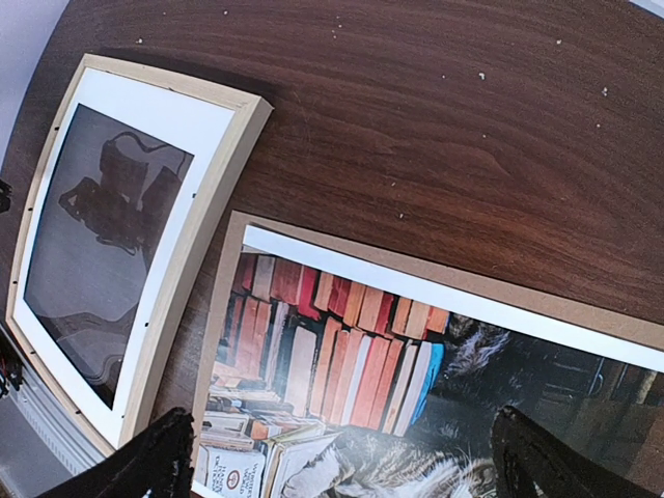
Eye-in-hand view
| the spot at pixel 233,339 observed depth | 292 mm |
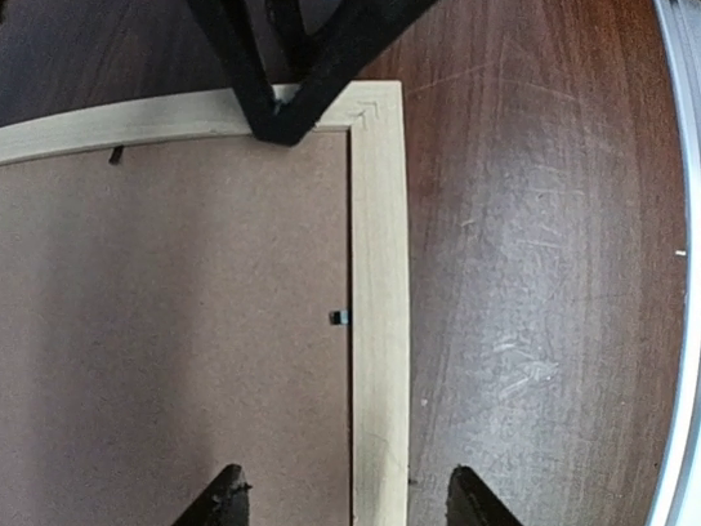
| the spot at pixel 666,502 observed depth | 146 mm |
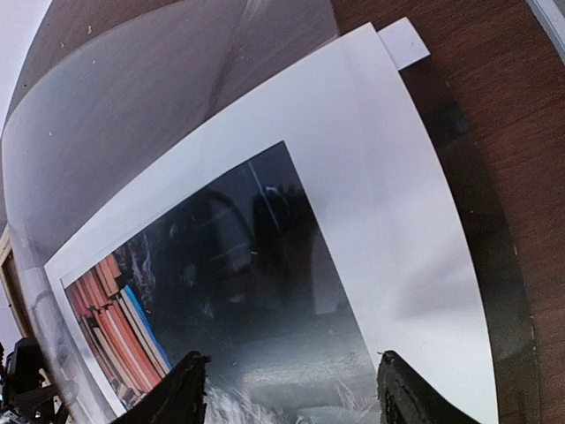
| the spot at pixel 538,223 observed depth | 80 mm |
